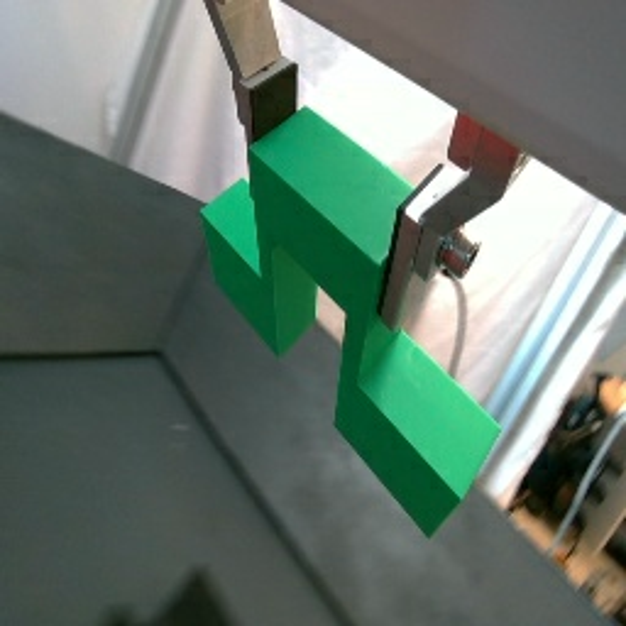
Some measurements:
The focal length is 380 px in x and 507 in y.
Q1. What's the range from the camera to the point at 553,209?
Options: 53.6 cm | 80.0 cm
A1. 53.6 cm

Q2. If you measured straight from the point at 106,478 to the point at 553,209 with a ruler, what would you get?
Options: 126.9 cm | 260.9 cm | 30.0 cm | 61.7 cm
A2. 61.7 cm

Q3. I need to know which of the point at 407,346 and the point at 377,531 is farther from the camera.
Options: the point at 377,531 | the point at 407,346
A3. the point at 377,531

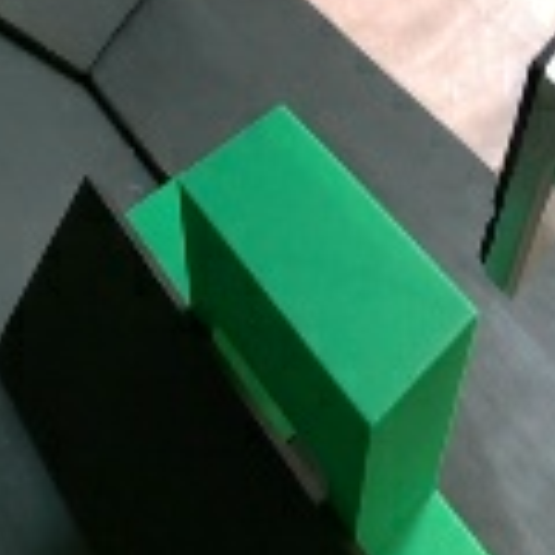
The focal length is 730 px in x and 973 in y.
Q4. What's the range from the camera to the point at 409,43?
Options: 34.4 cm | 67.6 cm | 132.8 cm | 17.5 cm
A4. 67.6 cm

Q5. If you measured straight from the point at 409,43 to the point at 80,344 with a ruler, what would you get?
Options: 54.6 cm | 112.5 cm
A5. 54.6 cm

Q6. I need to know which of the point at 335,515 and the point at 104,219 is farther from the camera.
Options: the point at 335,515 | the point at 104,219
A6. the point at 104,219

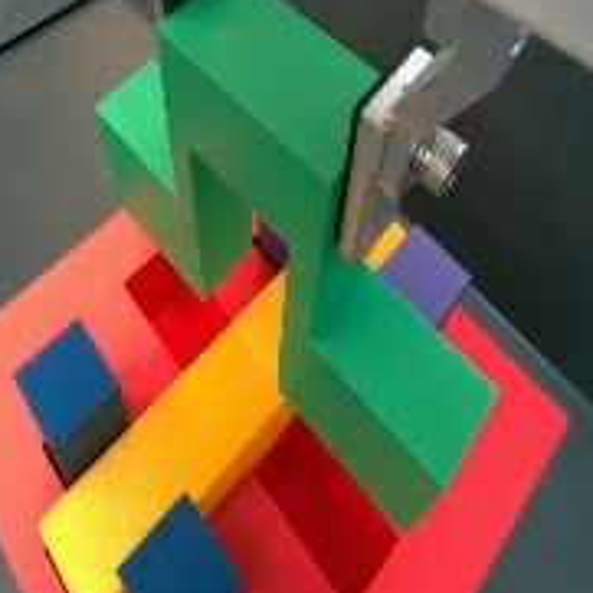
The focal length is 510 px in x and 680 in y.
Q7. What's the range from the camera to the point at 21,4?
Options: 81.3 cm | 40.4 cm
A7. 40.4 cm

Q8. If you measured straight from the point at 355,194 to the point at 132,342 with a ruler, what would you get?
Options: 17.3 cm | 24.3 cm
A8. 17.3 cm

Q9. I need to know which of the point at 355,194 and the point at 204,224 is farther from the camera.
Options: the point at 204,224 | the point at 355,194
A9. the point at 204,224

